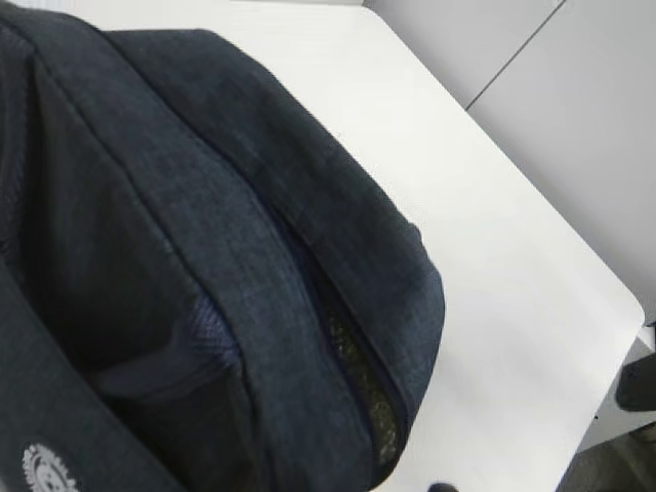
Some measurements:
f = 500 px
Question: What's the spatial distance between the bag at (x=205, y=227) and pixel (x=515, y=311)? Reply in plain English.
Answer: That's roughly 401 millimeters.

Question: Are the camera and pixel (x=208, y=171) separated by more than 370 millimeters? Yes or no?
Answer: no

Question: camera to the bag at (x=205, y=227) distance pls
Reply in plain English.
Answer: About 141 millimeters from the camera.

